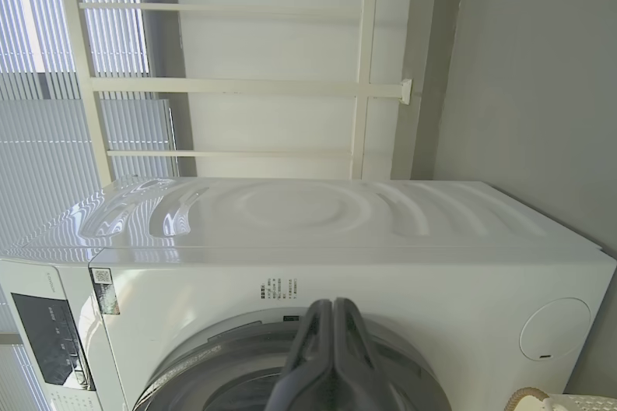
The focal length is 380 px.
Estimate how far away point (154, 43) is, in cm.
104.6
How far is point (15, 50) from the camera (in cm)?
107.3
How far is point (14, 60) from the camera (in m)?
1.08
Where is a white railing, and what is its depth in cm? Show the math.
Location: (361, 90)
Edges: (77, 76), (370, 69)
Span in the image = sqrt((370 - 77)^2 + (76 - 69)^2) = 293 px
Actual span: about 77.9 cm
Distance from the camera = focal length * actual span / span in the image = 380 * 77.9 / 293 = 101.0 cm
